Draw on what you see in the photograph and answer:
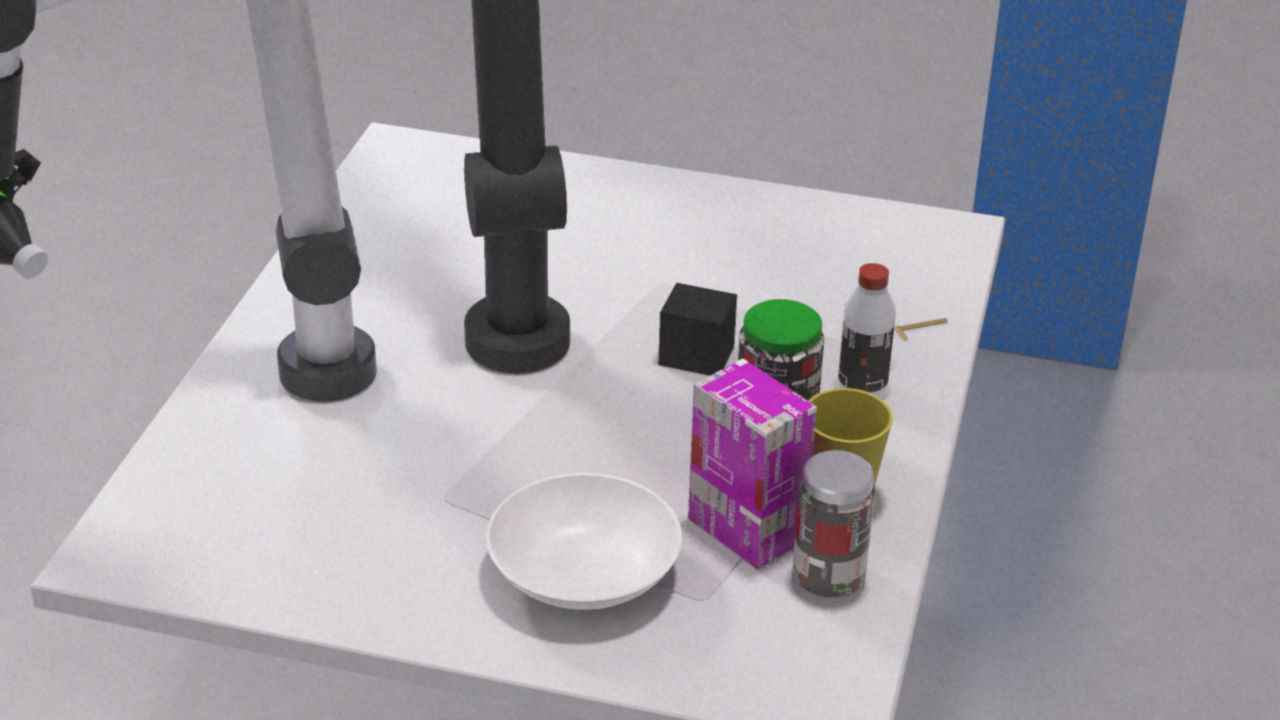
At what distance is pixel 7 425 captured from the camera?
333.0 centimetres

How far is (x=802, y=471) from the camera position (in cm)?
192.5

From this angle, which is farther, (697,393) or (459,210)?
(459,210)

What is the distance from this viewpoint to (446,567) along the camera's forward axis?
1.947m

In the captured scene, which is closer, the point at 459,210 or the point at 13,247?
the point at 13,247

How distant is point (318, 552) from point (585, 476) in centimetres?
25.7

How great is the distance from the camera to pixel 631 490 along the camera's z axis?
1979 mm

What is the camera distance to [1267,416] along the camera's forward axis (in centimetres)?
341.4

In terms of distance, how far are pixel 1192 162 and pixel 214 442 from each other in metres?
2.504

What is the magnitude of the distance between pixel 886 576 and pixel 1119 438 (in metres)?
1.509

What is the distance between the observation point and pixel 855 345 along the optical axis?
2.120m

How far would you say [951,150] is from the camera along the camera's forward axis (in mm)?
4080

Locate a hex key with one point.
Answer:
(918, 325)

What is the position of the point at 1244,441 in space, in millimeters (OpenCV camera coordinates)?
(956, 129, 3360)

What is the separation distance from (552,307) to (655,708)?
559 millimetres

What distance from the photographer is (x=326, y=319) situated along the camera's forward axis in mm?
2109

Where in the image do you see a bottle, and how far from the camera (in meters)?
(868,333), 2.107 meters

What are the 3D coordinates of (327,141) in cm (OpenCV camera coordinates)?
(-29.6, -20.7, 200.9)

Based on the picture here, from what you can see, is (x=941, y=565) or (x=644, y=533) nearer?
(x=644, y=533)
